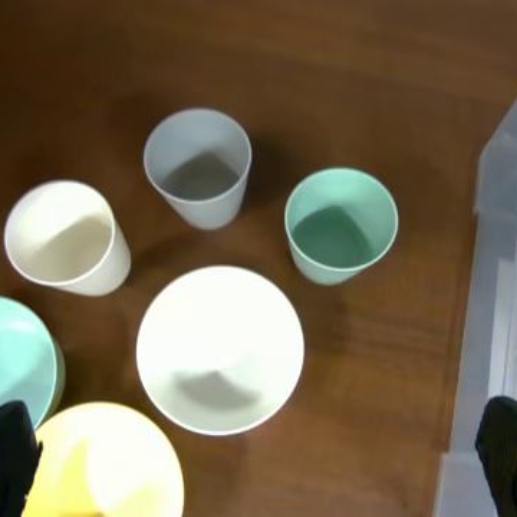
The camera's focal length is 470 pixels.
For reaching the white cup located at (68, 252), does the yellow bowl located at (109, 468) go up or down in the picture? up
Seen from the wrist camera, is moving the green cup located at (342, 214) toward the white bowl located at (221, 331) a move to the right or to the left? left
Relative position in the image: is the white bowl located at (221, 331) right or left of the white cup located at (68, 252)? right
